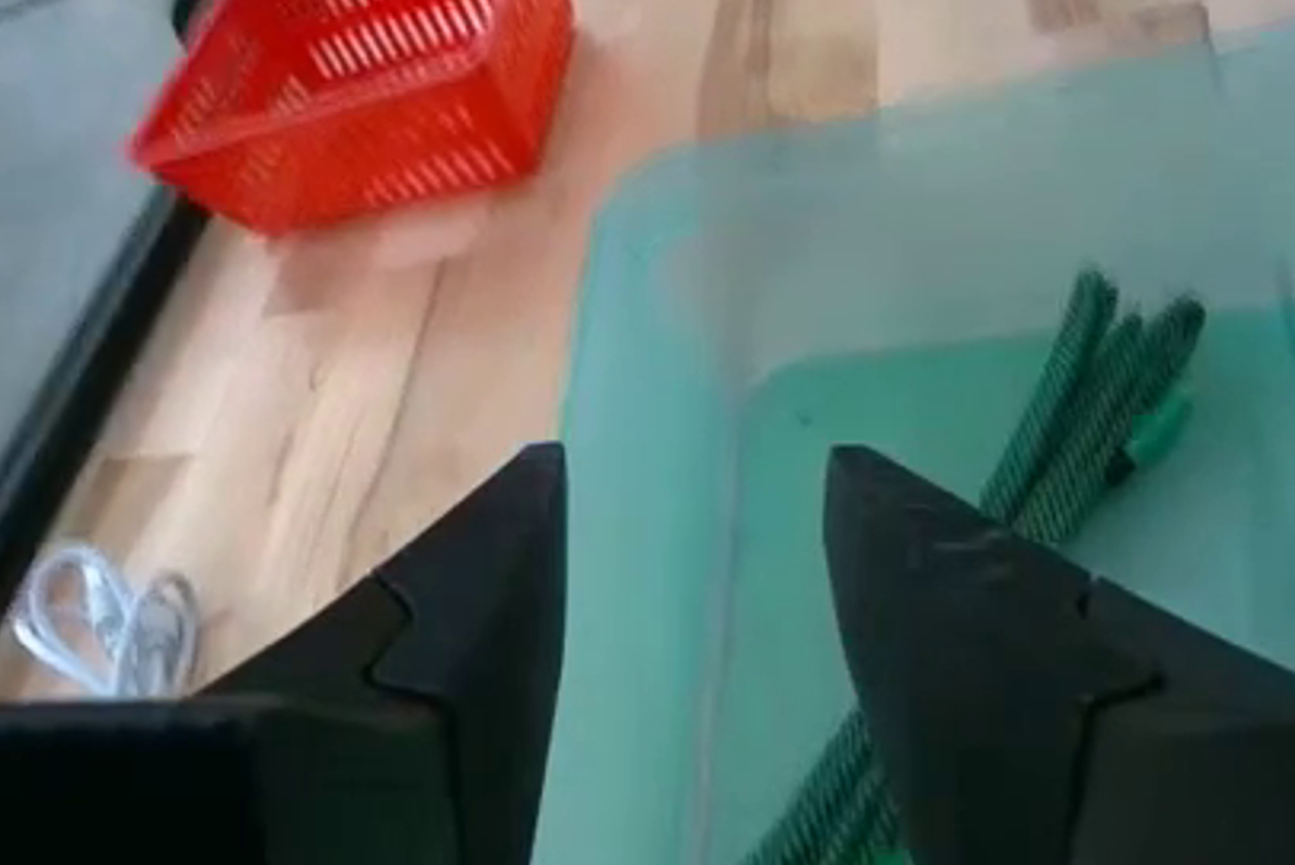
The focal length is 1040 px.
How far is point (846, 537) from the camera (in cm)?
9.6
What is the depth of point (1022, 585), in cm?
7.3
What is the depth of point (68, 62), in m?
2.98
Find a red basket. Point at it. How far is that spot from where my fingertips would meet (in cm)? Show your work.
Where the fingertips would meet: pixel (701, 490), depth ≈ 11.0 cm
Red basket: pixel (358, 97), depth ≈ 32.4 cm
Forward = object depth - fingertip depth = 32.4 - 11.0 = 21.4 cm
Right of the fingertips ≈ -8.8 cm
Down from the fingertips ≈ -8.6 cm
Distance = sqrt(forward^2 + right^2 + down^2) = sqrt(21.4^2 + (-8.8)^2 + (-8.6)^2) = 24.7 cm
